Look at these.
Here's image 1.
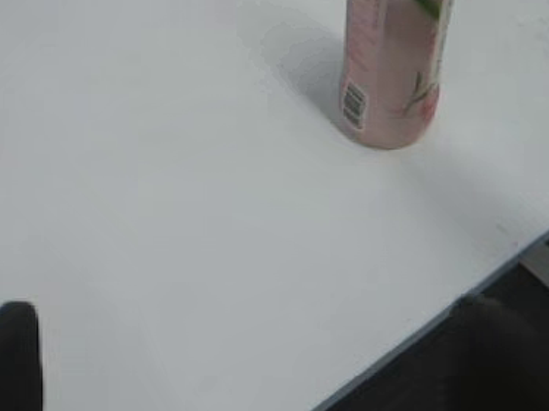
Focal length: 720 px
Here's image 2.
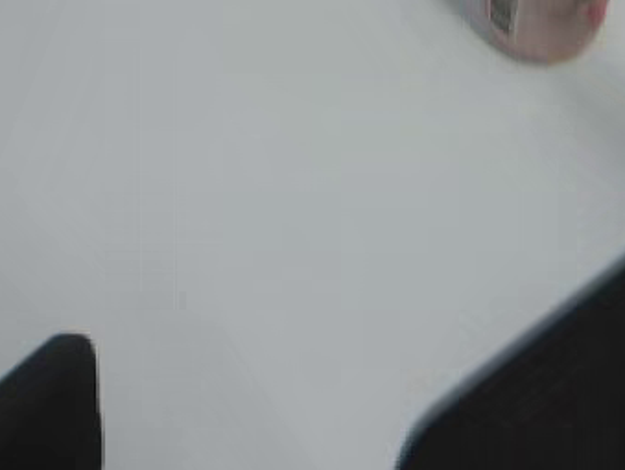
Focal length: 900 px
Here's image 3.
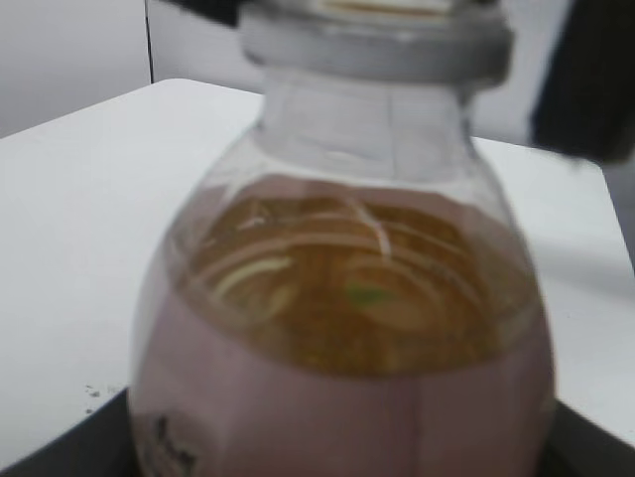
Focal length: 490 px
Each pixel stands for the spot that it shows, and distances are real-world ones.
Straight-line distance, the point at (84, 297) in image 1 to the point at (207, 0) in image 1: 27.6cm.
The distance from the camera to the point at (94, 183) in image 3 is 43.6cm.
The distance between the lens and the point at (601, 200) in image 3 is 48.4cm.
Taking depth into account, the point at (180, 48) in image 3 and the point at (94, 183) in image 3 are 36.4cm apart.
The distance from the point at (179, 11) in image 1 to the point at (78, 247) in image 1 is 22.8cm.
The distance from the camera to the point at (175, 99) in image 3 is 64.1cm.
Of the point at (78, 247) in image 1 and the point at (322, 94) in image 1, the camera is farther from the point at (322, 94) in image 1.
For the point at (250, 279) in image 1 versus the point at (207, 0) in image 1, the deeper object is the point at (207, 0) in image 1.
